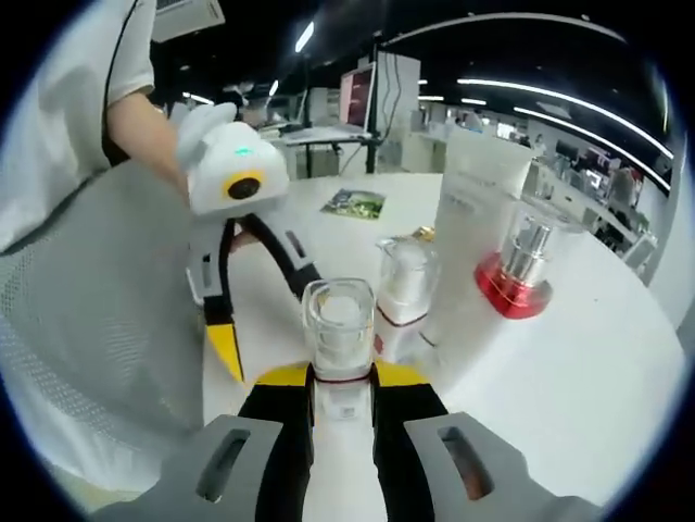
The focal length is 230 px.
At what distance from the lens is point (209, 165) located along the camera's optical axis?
4.40 inches

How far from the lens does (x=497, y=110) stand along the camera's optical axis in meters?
3.304

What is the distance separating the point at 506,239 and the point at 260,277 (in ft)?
0.898

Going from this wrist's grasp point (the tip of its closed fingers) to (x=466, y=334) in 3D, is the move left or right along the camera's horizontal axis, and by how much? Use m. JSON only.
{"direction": "right", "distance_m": 0.054}

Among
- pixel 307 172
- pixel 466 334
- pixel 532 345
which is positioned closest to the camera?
pixel 466 334

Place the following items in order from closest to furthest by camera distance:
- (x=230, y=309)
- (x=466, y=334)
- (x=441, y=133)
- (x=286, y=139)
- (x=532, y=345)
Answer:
(x=466, y=334) < (x=230, y=309) < (x=532, y=345) < (x=286, y=139) < (x=441, y=133)

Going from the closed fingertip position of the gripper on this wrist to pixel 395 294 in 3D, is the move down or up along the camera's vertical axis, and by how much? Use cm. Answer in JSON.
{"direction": "up", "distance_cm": 3.8}

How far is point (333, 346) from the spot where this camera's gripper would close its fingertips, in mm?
47

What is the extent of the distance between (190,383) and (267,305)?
0.411 ft

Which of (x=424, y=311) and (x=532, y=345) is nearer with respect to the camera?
(x=424, y=311)

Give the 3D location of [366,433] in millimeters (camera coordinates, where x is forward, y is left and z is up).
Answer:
(139, -17, -130)

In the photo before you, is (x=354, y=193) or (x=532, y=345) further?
(x=354, y=193)

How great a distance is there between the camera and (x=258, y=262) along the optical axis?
0.314m

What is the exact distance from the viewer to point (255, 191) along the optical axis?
0.466ft

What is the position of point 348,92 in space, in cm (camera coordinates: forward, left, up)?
(70.7, -1.7, 64.8)

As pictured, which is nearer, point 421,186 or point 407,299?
point 407,299

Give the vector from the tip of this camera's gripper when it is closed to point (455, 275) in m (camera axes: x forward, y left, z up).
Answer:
(0.004, -0.058, 0.047)

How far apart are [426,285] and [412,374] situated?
0.155 feet

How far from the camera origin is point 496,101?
3200 millimetres

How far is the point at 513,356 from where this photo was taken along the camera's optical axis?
18.4 centimetres

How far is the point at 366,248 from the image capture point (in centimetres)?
34.9

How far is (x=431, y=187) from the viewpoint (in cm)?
63.7

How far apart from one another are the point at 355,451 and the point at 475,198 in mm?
187

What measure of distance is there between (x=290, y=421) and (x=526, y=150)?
5.98 inches

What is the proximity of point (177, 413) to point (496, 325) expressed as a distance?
0.241 meters

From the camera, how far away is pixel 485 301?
0.303 ft

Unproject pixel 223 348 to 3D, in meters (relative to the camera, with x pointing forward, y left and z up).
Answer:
(0.145, 0.089, -0.063)
